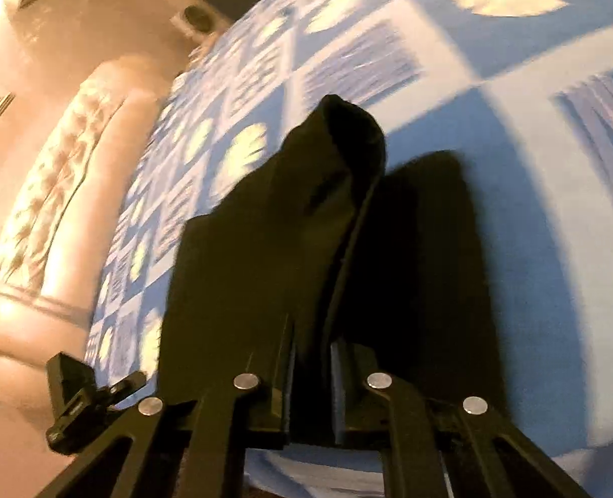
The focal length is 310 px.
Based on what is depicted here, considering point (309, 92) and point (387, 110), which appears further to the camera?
point (309, 92)

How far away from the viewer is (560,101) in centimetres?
13.6

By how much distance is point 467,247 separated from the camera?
16.2cm

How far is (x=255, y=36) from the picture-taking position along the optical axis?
76.3 centimetres

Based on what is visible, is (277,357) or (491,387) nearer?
(277,357)

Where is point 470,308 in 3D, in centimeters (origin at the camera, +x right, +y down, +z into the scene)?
(8.7, 3.2, 14.7)

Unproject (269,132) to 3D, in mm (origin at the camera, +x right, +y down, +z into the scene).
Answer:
(-52, -164, 413)

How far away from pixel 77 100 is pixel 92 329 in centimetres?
130.2

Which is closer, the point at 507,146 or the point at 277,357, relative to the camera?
the point at 277,357

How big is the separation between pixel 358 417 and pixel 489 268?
0.126m

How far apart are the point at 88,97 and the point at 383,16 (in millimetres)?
1783

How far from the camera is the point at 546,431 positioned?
0.314 ft

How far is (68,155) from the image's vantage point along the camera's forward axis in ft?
3.845

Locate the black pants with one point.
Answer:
(292, 240)

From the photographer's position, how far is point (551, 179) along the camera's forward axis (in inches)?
5.35

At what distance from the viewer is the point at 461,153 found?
189 mm

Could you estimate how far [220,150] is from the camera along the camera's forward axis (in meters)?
0.537

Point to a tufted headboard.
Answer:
(41,220)

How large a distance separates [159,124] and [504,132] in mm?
1668
